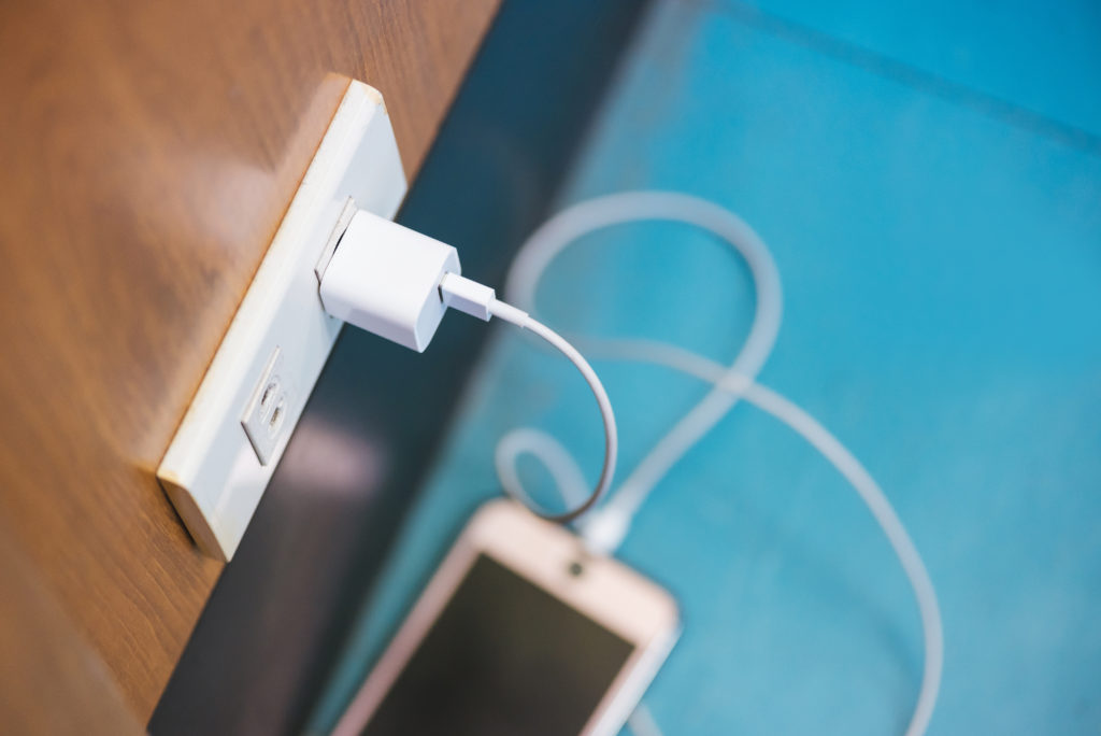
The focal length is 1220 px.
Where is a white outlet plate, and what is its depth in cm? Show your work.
Pixel: (279, 326)
Endpoints: (192, 538), (377, 95)
Apparent span = sqrt((377 - 192)**2 + (538 - 95)**2) = 480 px
Real span ~ 11.6 cm
Depth = focal length * real span / apparent span = 1220 * 11.6 / 480 = 29.5 cm
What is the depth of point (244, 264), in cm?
28.4
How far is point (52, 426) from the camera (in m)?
0.23
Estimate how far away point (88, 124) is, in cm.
22.7
